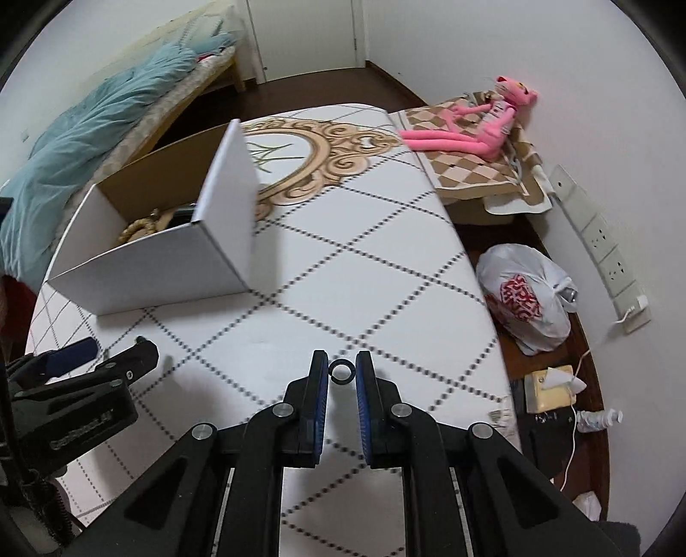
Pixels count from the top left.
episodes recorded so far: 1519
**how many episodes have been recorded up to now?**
1519 episodes have been recorded so far.

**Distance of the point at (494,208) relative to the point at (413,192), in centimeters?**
44.9 centimeters.

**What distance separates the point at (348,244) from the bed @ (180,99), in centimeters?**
104.9 centimeters.

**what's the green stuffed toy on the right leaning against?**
the stuffed toy is actually pink, and it's leaning by the white wall.

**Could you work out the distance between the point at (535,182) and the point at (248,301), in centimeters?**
72.0 centimeters.

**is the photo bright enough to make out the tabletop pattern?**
yes, the light is good enough to see the dotted crisscross lines clearly.

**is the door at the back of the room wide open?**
no, it's shut

